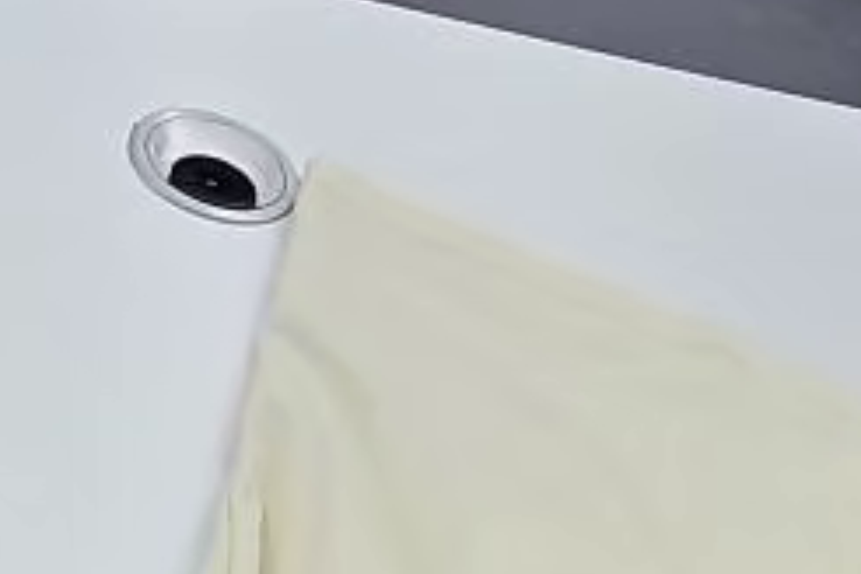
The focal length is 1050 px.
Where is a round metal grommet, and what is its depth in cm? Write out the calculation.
Position in the image: (201, 162)
Opposite edges: (133, 127), (289, 205)
Span in pixels = sqrt((289 - 133)**2 + (205 - 127)**2) = 174 px
True span ~ 6.1 cm
Depth = focal length * true span / span in pixels = 1050 * 6.1 / 174 = 36.8 cm
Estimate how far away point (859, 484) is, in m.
0.413
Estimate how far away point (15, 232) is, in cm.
32.3
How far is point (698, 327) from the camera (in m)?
0.442
